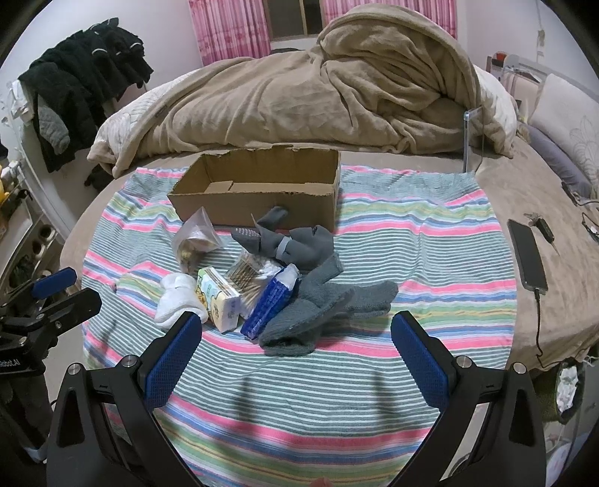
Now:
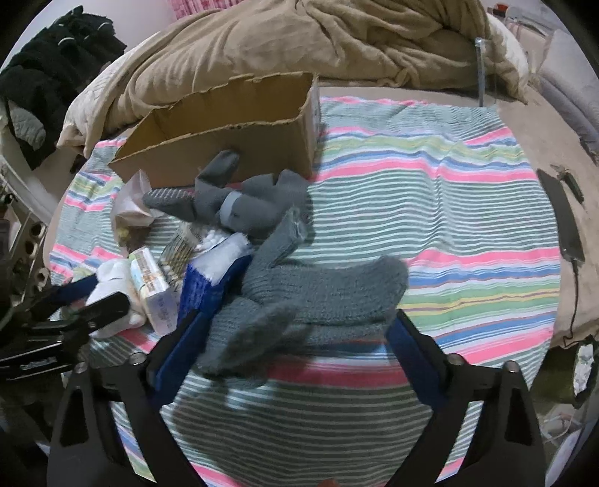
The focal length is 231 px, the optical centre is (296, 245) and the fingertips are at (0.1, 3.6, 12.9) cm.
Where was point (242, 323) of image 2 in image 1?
[306, 311]
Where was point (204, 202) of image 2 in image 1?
[268, 241]
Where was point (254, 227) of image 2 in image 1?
[299, 262]
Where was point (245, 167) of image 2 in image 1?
[288, 219]
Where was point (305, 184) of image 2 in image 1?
[331, 236]
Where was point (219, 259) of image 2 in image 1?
[288, 277]
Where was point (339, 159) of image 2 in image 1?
[352, 219]
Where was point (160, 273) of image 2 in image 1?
[230, 285]
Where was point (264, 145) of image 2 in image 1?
[306, 207]
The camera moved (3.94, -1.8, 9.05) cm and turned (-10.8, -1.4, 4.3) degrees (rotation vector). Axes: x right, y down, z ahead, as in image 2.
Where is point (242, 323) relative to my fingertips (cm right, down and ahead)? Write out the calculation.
In image 1: (306, 311)
Lens distortion: small
With the camera's turn undone = (306, 311) rotated by (10.8, 1.4, -4.3) degrees = (314, 265)
Disparity in x = 314 - 242 = 72 px
Pixels from centre = 314 - 296 = 18 px
Depth = (focal length · move right - pixels from centre · move ahead) / disparity = (231 · 3.94 - 18 · 9.05) / 72 = (910.14 - 162.9) / 72 = 747.24 / 72 = 10.4 cm
Right of the camera ≈ -2.6 cm
Down from the camera ≈ 3.7 cm
From the fingertips = (right, down, depth) - fingertips = (-2.6, 3.7, 10.4) - (0.1, 3.6, 12.9) = (-2.7, 0.1, -2.5) cm
If I closed now, would that point be between the fingertips? maybe
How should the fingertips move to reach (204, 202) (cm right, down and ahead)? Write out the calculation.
In image 1: (268, 241)
Lens distortion: too large to triangulate
Depth by eye ≈ 15.7 cm
Right of the camera ≈ -6.6 cm
Down from the camera ≈ -3.2 cm
From the fingertips = (right, down, depth) - fingertips = (-6.6, -3.2, 15.7) - (0.1, 3.6, 12.9) = (-6.7, -6.8, 2.8) cm
If I closed now, would that point be between the fingertips? no
